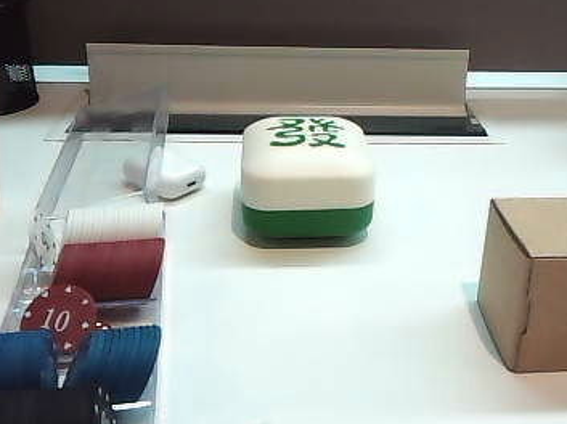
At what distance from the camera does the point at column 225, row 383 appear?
About 36.2 cm from the camera.
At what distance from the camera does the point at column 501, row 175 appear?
About 56.9 cm from the camera.
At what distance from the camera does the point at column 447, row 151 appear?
About 61.2 cm from the camera.
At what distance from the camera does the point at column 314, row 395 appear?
About 35.3 cm from the camera.
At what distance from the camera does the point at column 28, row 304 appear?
About 40.2 cm from the camera.
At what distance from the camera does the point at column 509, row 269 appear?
About 35.9 cm from the camera.
